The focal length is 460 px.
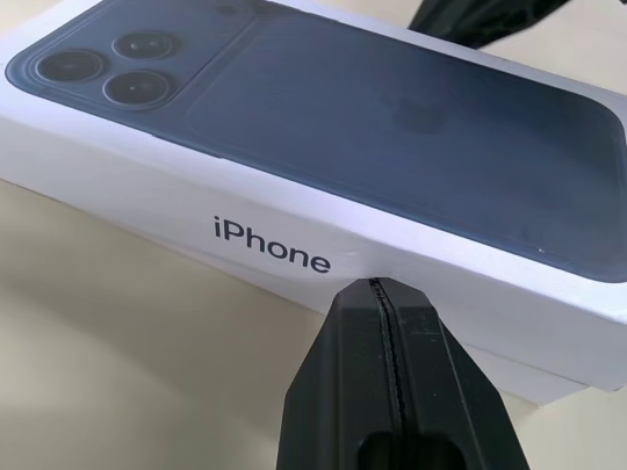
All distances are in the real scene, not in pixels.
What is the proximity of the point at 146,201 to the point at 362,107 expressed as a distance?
5.7 centimetres

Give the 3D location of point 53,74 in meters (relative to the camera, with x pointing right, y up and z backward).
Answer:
(-0.061, 0.038, -0.110)

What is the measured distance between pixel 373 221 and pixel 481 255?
0.87 inches

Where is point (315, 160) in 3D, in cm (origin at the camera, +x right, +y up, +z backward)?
(0.0, 1.6, -10.0)

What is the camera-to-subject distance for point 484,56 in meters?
0.141

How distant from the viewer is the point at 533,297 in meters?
0.085

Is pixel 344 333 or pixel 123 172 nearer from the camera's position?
pixel 344 333

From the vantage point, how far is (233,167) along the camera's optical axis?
9.6 centimetres

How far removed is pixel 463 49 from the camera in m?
0.142

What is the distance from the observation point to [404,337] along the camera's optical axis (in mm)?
70

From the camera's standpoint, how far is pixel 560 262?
0.090 metres

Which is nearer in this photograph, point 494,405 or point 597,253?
point 494,405

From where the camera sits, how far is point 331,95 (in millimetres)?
118

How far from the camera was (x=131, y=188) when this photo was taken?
0.105 meters

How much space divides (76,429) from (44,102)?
7.4 cm

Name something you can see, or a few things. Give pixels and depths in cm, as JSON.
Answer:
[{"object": "white box", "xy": [547, 381], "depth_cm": 10.6}]

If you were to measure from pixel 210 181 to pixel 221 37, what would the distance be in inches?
2.19

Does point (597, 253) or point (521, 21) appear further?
point (521, 21)
